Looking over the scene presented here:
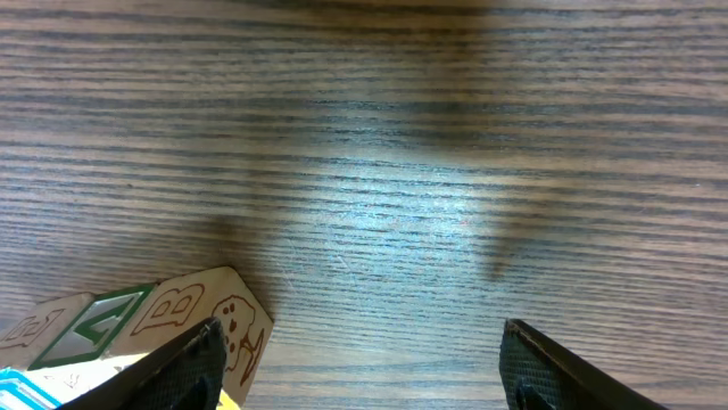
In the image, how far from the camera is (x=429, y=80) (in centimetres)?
7.9

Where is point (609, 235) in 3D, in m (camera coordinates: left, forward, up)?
(-0.064, 0.094, -0.008)

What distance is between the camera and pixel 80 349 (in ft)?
0.343

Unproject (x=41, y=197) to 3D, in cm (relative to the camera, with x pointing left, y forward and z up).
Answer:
(9.6, 11.0, 0.2)

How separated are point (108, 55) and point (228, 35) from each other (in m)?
0.030

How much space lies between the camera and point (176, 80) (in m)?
0.085

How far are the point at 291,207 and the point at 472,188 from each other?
1.88 inches

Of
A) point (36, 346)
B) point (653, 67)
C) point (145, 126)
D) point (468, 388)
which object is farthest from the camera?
point (468, 388)

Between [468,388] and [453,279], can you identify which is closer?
[453,279]

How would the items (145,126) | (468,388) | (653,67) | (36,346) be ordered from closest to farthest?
(653,67)
(145,126)
(36,346)
(468,388)

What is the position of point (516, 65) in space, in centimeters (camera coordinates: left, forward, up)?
(-3.2, 7.5, 2.8)

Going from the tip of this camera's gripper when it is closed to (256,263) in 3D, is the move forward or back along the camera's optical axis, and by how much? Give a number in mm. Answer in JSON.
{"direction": "forward", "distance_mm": 19}

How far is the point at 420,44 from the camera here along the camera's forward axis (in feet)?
0.246

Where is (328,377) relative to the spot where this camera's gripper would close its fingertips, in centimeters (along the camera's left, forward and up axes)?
(1.2, 4.8, -3.3)

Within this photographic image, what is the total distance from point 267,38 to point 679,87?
0.278 feet

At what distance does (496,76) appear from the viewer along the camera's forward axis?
0.077m

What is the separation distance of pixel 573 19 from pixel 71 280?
167mm

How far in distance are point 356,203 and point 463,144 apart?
3.1 cm

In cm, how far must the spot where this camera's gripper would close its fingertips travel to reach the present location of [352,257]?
2.3

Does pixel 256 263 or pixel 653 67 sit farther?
pixel 256 263

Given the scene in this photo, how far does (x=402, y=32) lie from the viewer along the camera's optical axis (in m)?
0.074

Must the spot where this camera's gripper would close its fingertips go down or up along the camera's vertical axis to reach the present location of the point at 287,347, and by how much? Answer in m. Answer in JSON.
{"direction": "down", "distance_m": 0.018}

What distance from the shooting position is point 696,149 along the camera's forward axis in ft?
0.262

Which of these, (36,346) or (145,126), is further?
(36,346)

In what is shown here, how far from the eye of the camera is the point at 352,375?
0.140 meters

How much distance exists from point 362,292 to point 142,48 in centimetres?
8.6

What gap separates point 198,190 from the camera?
0.333 ft
